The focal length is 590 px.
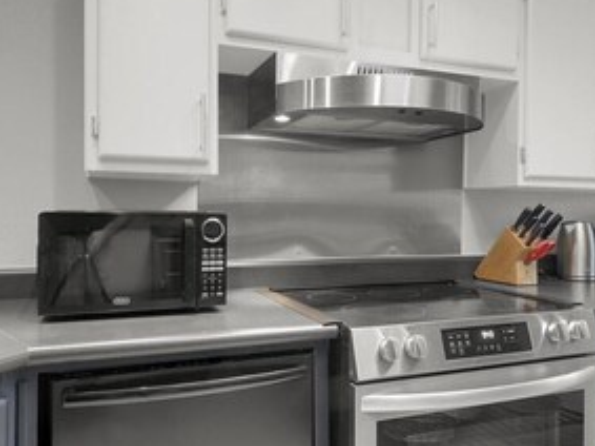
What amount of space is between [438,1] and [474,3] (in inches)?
6.0

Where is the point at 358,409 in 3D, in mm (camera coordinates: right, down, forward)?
(145, 446, 1438)

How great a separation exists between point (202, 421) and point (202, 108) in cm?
90

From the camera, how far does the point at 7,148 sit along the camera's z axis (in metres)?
1.83

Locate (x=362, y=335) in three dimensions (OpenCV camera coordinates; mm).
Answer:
(157, 273, 1455)

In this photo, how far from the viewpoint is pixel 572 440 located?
5.63 ft

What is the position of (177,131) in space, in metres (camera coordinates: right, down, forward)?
(-0.35, -0.27, 1.73)

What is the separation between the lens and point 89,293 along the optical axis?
1502 mm

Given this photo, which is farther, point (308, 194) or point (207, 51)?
point (308, 194)

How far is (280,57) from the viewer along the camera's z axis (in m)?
1.80

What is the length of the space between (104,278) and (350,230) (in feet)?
3.42

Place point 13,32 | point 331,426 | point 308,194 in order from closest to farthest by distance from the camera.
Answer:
1. point 331,426
2. point 13,32
3. point 308,194

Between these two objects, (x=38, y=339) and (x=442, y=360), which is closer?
(x=38, y=339)

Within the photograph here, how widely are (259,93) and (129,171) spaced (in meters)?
0.51

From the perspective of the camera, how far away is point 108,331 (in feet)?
4.48

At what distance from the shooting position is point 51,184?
6.18 ft

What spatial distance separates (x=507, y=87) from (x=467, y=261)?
0.72 meters

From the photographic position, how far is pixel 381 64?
1962 mm

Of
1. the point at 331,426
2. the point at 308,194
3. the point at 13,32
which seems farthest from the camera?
the point at 308,194

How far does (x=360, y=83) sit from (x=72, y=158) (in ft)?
3.11

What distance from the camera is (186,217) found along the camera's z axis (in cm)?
160

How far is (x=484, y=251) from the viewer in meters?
2.56

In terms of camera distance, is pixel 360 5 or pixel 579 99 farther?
pixel 579 99
